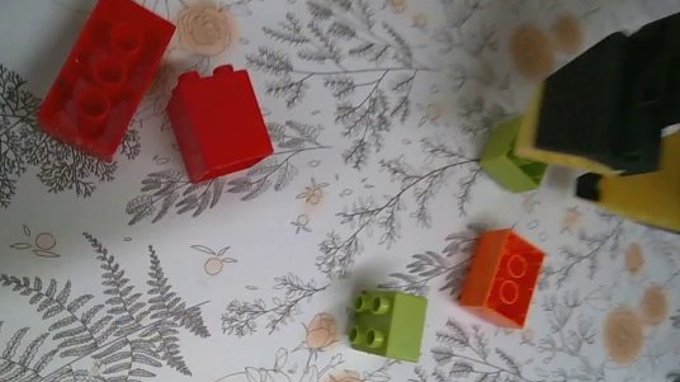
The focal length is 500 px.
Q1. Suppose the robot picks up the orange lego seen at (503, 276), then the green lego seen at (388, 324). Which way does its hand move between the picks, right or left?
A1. Left

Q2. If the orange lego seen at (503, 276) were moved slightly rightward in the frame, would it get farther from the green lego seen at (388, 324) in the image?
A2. Yes

